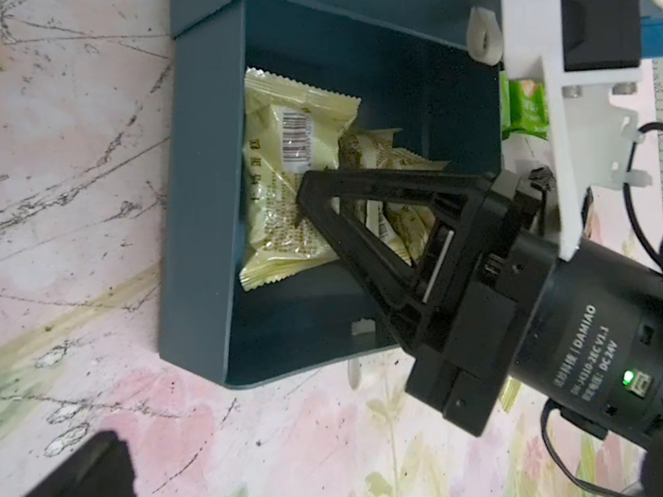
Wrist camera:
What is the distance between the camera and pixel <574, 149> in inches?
The distance between the lens and pixel <574, 149> is 7.0 inches.
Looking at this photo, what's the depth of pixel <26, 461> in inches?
From where the picture was taken, pixel <26, 461> is about 8.8 inches away.
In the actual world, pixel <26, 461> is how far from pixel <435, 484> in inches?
The actual distance between pixel <26, 461> and pixel <435, 484> is close to 9.4 inches.
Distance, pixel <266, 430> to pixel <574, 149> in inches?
The 3D distance between pixel <266, 430> and pixel <574, 149> comes to 7.7 inches.
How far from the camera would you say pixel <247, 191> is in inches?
Pixel <247, 191> has a depth from the camera of 8.8 inches.
